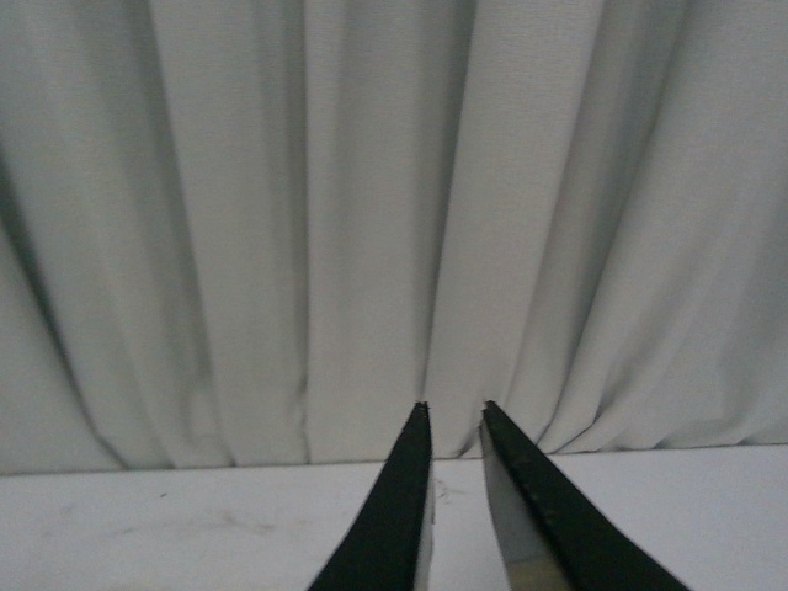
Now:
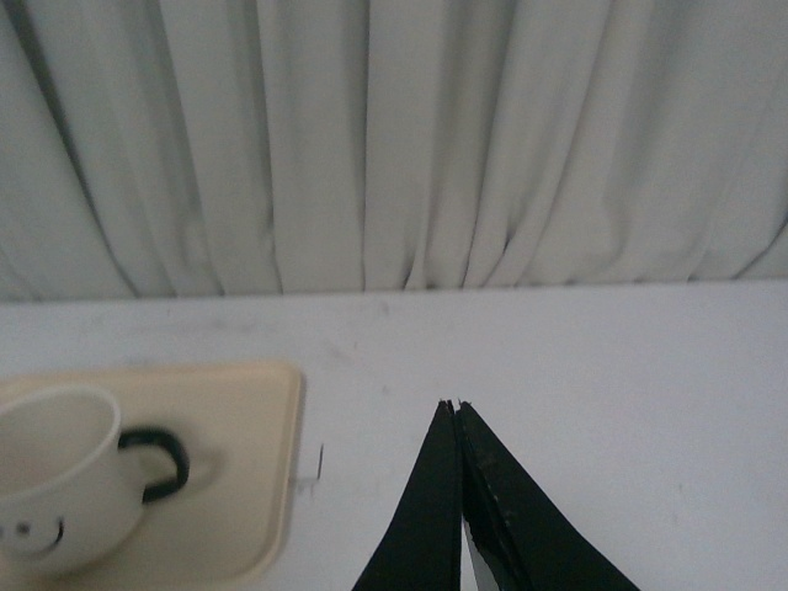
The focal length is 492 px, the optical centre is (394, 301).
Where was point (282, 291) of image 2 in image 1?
[310, 461]
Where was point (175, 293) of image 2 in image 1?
[173, 465]
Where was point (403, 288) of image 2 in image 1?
[459, 458]
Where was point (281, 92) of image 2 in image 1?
[330, 248]
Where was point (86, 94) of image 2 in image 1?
[68, 245]
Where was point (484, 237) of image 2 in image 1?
[571, 405]
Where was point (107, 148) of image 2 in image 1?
[93, 308]
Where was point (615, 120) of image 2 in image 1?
[751, 276]
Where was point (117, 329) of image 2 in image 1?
[94, 525]
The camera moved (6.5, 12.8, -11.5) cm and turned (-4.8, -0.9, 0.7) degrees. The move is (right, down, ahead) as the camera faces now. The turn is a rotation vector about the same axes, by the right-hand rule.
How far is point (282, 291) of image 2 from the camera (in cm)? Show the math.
In image 1: (310, 461)
Lens distortion: small
Without the rotation = (310, 461) rotated by (4.8, 0.9, -0.7) degrees = (321, 417)
Shift in y = 417 - 291 = 126 px
Pixels from centre = 417 - 301 = 116 px
Depth = (focal length × move down - pixels from centre × move ahead) / shift = (492 × 12.8 - 116 × (-11.5)) / 126 = (6297.6 - (-1334)) / 126 = 7631.6 / 126 = 60.6 cm
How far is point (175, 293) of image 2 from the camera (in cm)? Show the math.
In image 1: (173, 465)
Lens distortion: small
Without the rotation = (173, 465) rotated by (4.8, 0.9, -0.7) degrees = (189, 422)
Shift in y = 422 - 293 = 129 px
Pixels from centre = 422 - 301 = 121 px
Depth = (focal length × move down - pixels from centre × move ahead) / shift = (492 × 12.8 - 121 × (-11.5)) / 129 = (6297.6 - (-1391.5)) / 129 = 7689.1 / 129 = 59.6 cm
